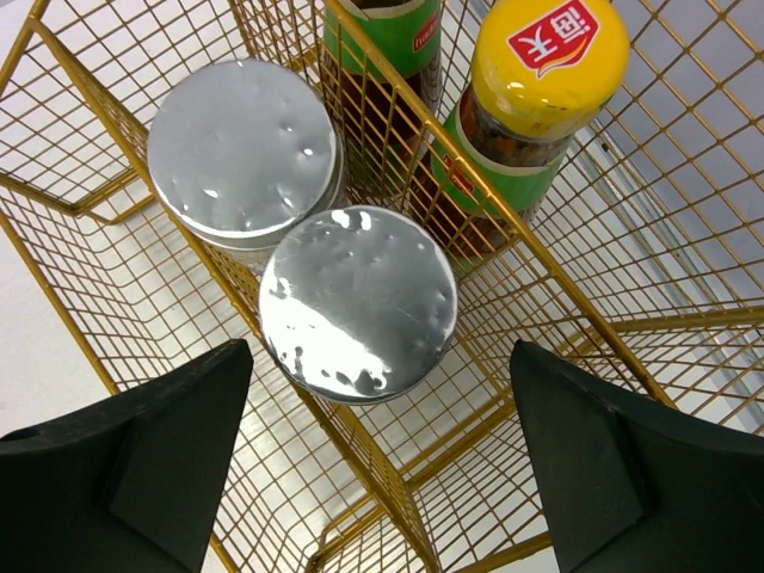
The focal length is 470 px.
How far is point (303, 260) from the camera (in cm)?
13.2
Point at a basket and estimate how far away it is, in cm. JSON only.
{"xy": [601, 269], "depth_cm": 32.3}
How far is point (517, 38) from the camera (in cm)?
9.9
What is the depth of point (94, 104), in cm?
17.0
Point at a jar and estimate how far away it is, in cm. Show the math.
Location: (247, 155)
Edge pixels: (176, 214), (317, 97)
Apparent size = sqrt((317 - 176)^2 + (214 - 97)^2) = 183 px
Actual size: about 5.4 cm
Distance = focal length * actual size / apparent size = 470 * 5.4 / 183 = 13.9 cm
